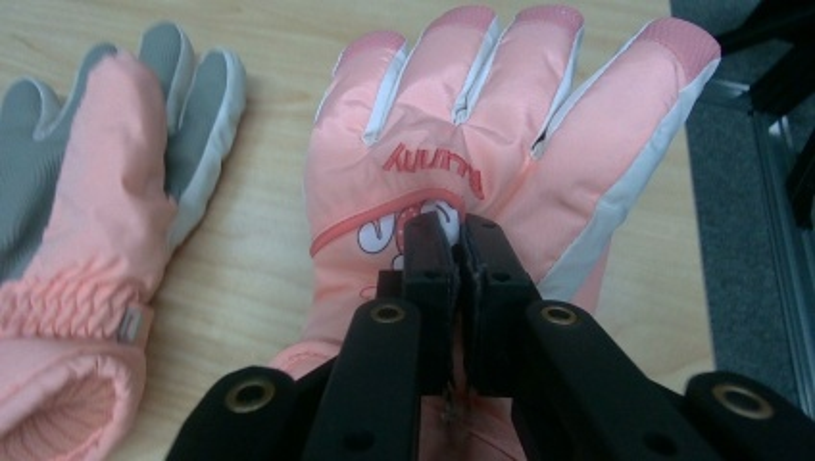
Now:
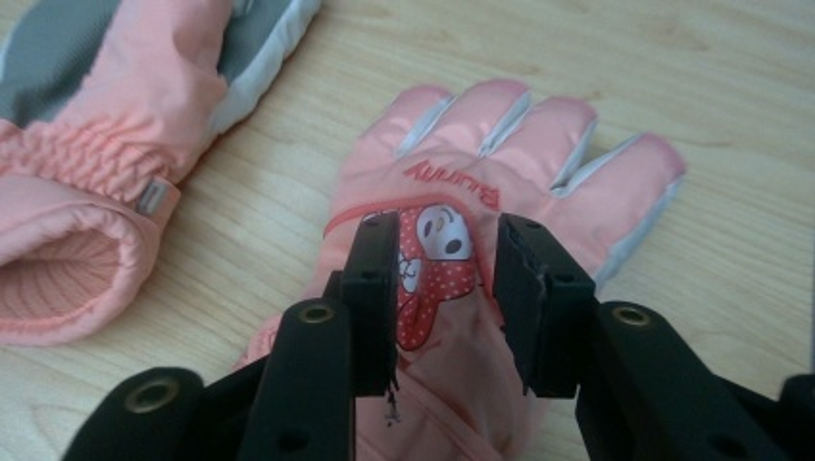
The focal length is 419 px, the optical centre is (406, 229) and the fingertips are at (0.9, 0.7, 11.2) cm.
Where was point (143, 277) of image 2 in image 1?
[138, 400]
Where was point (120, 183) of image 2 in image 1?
[98, 321]
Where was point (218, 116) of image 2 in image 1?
[173, 233]
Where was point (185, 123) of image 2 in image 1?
[147, 253]
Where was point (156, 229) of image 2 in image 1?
[140, 353]
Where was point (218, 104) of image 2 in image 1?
[171, 223]
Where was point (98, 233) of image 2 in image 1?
[92, 376]
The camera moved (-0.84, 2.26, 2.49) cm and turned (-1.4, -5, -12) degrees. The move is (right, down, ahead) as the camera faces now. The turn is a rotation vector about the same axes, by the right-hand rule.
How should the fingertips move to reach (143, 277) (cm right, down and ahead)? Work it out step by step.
Same point in image 1: (138, 400)
Lens distortion: small
Without the rotation = (138, 400) rotated by (1.4, 5, 12) degrees = (162, 328)
Disparity in y = 328 - 277 = 51 px
Pixels from centre = 328 - 229 = 99 px
Depth = (focal length * move down - pixels from centre * move ahead) / disparity = (419 * 2.26 - 99 * 2.49) / 51 = (946.94 - 246.51) / 51 = 700.43 / 51 = 13.7 cm
Right of the camera = (x - centre x) * depth / focal length = (143 - 406) * 13.7 / 419 = -8.6 cm
Down from the camera = (y - centre y) * depth / focal length = (277 - 229) * 13.7 / 419 = 1.6 cm
Offset = (right, down, depth) - fingertips = (-8.6, 1.6, 13.7) - (0.9, 0.7, 11.2) = (-9.5, 0.9, 2.5) cm
Would the fingertips close on that exact spot? no
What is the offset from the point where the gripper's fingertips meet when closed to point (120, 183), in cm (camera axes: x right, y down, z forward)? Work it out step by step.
Same point in image 1: (98, 321)
Lens distortion: small
Without the rotation = (98, 321) rotated by (1.4, 5, 12) degrees = (141, 247)
Disparity in y = 247 - 183 = 64 px
Pixels from centre = 247 - 229 = 18 px
Depth = (focal length * move down - pixels from centre * move ahead) / disparity = (419 * 2.26 - 18 * 2.49) / 64 = (946.94 - 44.82) / 64 = 902.12 / 64 = 14.1 cm
Right of the camera = (x - centre x) * depth / focal length = (120 - 406) * 14.1 / 419 = -9.6 cm
Down from the camera = (y - centre y) * depth / focal length = (183 - 229) * 14.1 / 419 = -1.5 cm
Offset = (right, down, depth) - fingertips = (-9.6, -1.5, 14.1) - (0.9, 0.7, 11.2) = (-10.5, -2.2, 2.9) cm
Would the fingertips close on that exact spot? no
